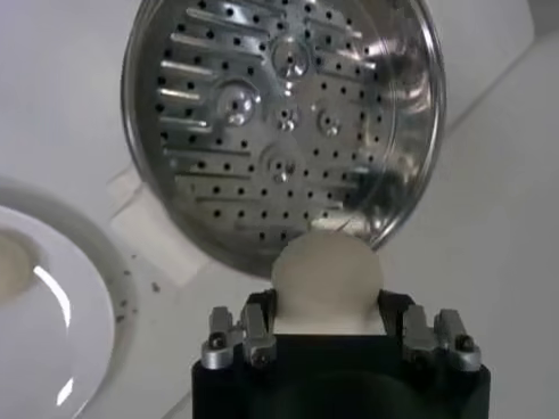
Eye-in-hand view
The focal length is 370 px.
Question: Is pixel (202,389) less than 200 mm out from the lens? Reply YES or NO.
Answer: YES

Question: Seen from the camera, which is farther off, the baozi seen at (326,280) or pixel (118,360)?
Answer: pixel (118,360)

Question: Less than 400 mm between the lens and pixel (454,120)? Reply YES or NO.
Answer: NO

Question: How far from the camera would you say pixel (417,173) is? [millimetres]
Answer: 367 mm

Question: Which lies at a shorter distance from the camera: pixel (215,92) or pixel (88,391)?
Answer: pixel (215,92)

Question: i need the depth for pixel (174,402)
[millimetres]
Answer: 541 mm

